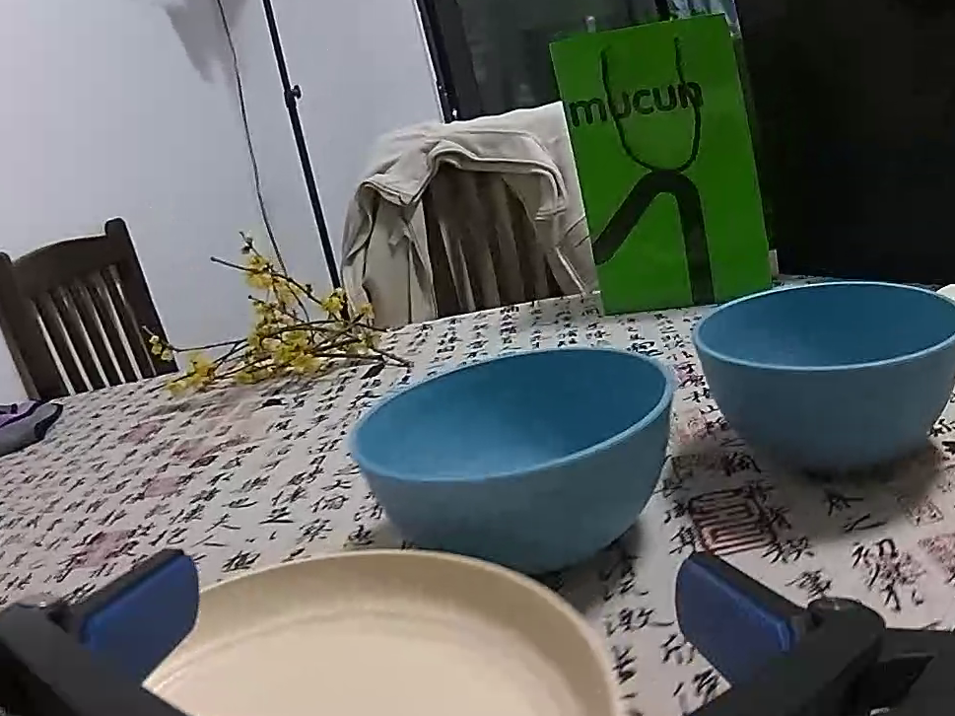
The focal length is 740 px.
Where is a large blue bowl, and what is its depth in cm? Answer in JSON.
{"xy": [495, 492], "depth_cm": 27.5}
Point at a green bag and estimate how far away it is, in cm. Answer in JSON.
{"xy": [653, 97], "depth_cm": 63.5}
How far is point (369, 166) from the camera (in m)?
1.424
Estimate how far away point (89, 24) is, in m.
1.382
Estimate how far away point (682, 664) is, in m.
0.250
